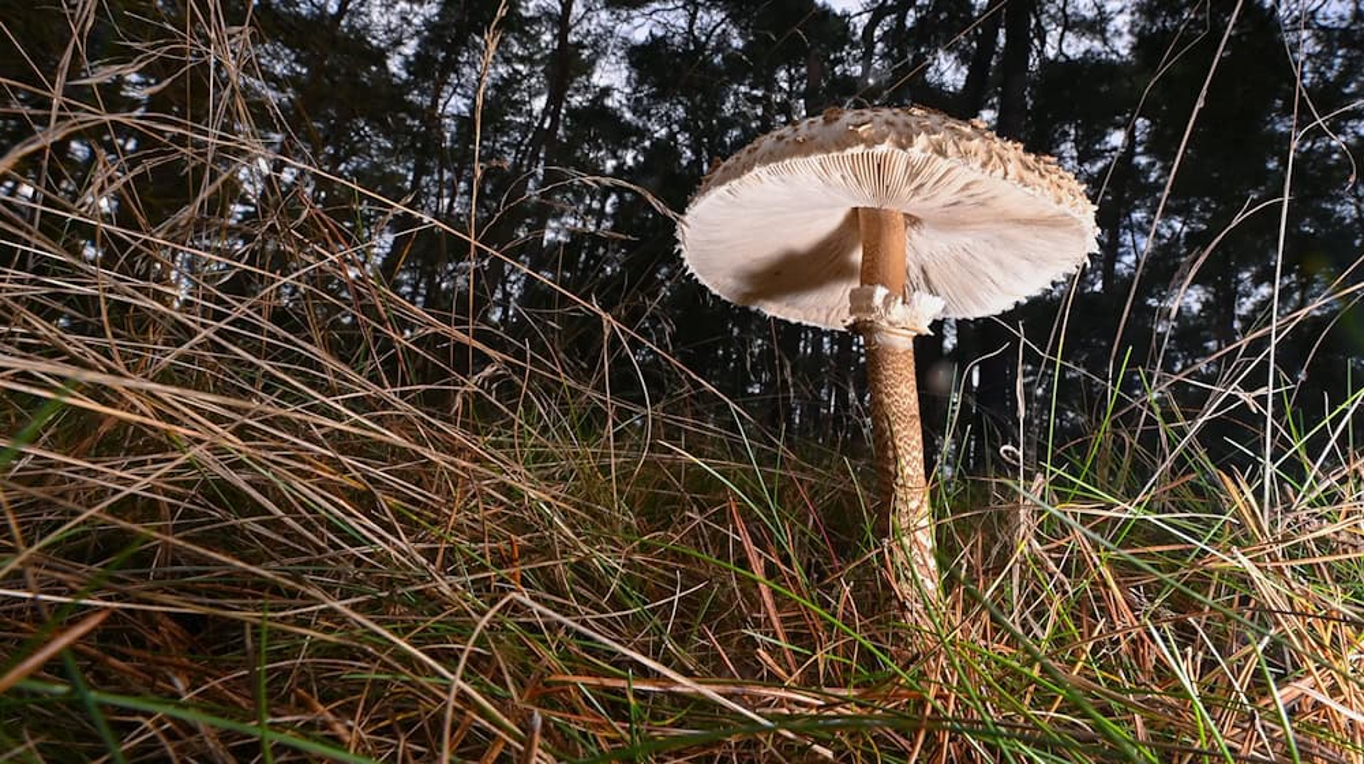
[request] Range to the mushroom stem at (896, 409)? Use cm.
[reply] 33.5
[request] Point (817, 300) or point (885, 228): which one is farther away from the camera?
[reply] point (817, 300)
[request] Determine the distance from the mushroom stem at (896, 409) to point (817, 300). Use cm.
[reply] 13.1
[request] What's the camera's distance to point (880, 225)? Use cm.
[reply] 35.8
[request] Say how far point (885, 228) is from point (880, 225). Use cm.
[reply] 0.3
